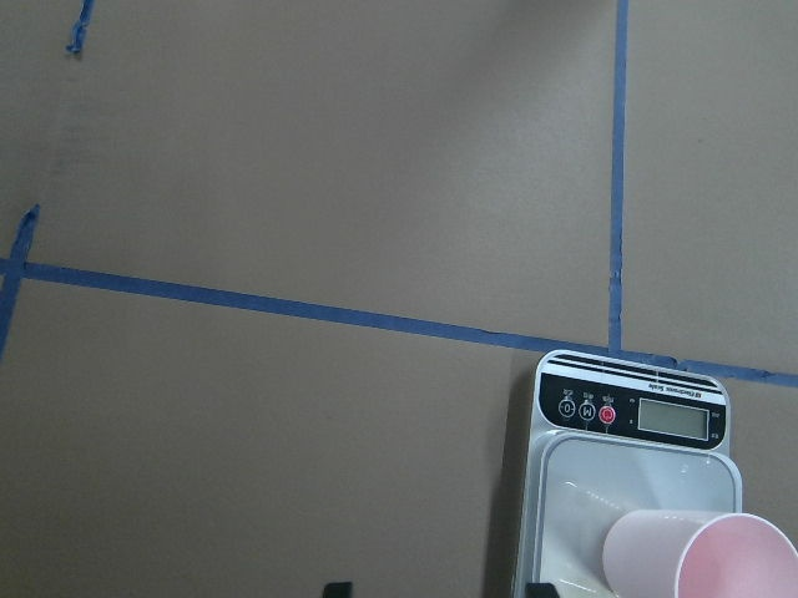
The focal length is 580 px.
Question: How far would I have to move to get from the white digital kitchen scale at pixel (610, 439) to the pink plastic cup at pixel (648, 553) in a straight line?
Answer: 79 mm

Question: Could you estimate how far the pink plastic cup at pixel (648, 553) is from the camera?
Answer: 310 mm

